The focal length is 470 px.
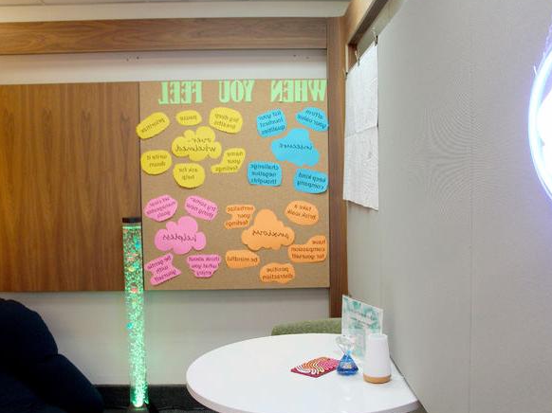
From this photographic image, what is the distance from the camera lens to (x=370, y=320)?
5.87 ft

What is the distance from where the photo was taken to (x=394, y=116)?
1.72 meters

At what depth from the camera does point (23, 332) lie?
105 inches

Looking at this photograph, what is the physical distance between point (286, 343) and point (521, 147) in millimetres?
1502

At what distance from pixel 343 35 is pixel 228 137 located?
3.07 ft

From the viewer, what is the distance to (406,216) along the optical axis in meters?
1.60

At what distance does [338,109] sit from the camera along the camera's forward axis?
286 cm

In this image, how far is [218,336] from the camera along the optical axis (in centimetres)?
304

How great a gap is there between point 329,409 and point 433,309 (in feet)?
1.49

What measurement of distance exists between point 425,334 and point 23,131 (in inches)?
105

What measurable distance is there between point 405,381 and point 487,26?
3.91 feet

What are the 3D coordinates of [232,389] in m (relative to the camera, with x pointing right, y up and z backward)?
(-0.15, -0.63, -1.61)

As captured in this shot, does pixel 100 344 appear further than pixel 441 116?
Yes

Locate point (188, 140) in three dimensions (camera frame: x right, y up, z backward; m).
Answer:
(-0.55, 0.41, -2.90)

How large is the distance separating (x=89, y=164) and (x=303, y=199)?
136 cm

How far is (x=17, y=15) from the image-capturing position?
298 cm

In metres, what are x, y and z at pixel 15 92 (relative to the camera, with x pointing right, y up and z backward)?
(-1.63, 0.72, -2.89)

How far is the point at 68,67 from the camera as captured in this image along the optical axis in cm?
298

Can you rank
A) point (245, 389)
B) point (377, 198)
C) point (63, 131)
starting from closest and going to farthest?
point (245, 389) < point (377, 198) < point (63, 131)

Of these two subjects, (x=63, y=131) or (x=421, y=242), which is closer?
(x=421, y=242)

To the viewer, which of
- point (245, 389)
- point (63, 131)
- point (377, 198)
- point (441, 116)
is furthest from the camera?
point (63, 131)

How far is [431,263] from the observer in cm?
137

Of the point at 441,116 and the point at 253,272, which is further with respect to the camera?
the point at 253,272
